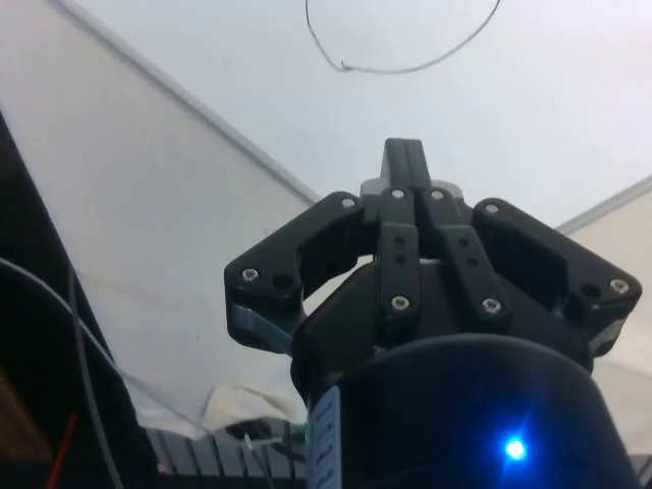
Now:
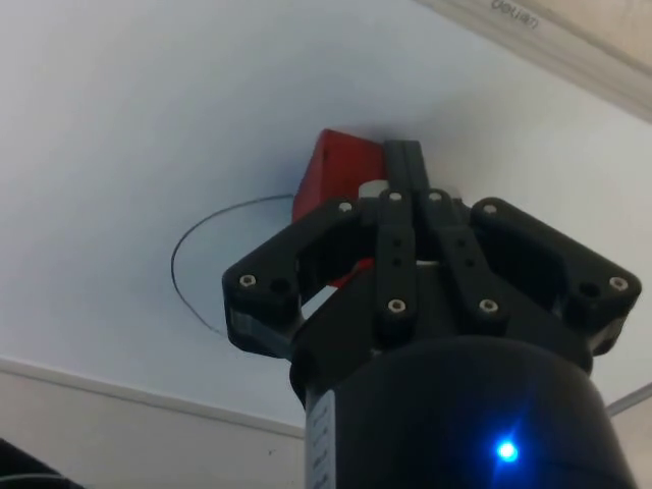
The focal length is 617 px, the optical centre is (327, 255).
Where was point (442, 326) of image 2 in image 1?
moved
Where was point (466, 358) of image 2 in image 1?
on the gripper
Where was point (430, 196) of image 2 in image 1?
moved
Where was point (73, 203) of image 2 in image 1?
out of view
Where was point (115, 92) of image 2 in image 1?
out of view
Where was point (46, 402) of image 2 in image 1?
[103, 101]
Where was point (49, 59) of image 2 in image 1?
out of view
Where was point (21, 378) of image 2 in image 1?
[101, 57]
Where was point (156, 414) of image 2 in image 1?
[198, 144]
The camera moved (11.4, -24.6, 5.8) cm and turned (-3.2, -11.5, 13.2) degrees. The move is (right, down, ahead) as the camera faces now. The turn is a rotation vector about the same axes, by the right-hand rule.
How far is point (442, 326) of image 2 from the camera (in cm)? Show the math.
Match in image 1: it moved, so can't triangulate
Estimated depth ≈ 13.8 cm
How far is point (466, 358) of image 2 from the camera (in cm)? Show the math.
Match in image 1: it moves with the camera, so can't triangulate
Estimated depth ≈ 11.6 cm
